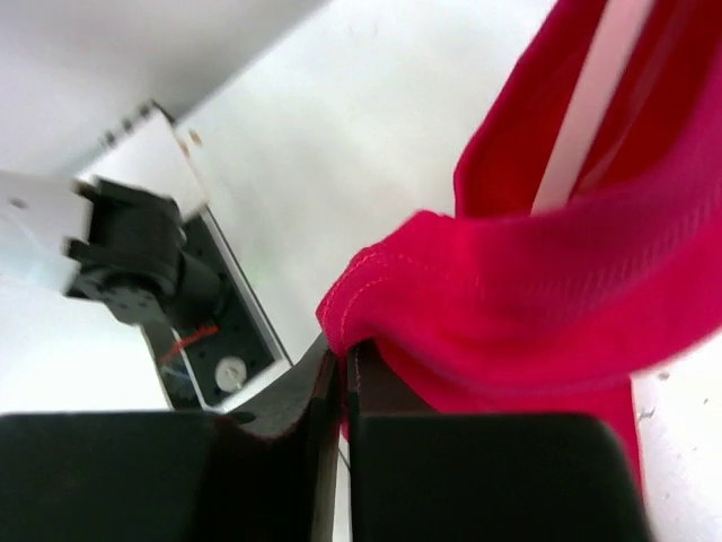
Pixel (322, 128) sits 0.464 meters from the camera.
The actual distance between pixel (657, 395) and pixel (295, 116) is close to 0.414 meters.
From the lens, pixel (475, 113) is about 0.402 meters away.
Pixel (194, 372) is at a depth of 0.399 meters.
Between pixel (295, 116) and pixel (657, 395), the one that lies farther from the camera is pixel (295, 116).
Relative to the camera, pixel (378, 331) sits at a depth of 0.131 meters.
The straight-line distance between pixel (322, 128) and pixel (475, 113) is 0.157 meters.
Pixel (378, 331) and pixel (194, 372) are 0.318 meters apart.
